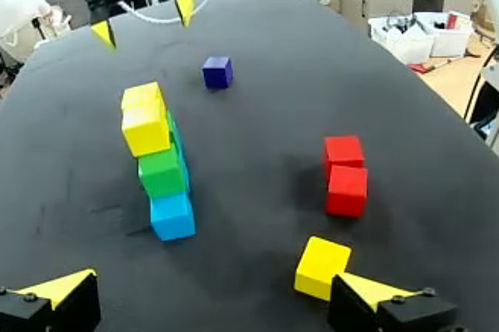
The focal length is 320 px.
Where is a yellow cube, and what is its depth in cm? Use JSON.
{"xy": [324, 259], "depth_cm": 19.7}
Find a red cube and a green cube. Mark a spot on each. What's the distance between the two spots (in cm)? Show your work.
Red cube: pixel (347, 181), depth ≈ 23.9 cm
Green cube: pixel (162, 171), depth ≈ 24.0 cm
Difference across the image ≈ 14.6 cm
Depth difference = 24.0 - 23.9 = 0.1 cm
Total distance = √(difference across the image² + depth difference²) = √(14.6² + 0.1²) = 14.6 cm
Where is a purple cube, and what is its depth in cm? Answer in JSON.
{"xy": [216, 69], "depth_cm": 39.6}
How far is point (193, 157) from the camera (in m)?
0.33
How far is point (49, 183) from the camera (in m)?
0.34
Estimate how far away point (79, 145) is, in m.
0.38
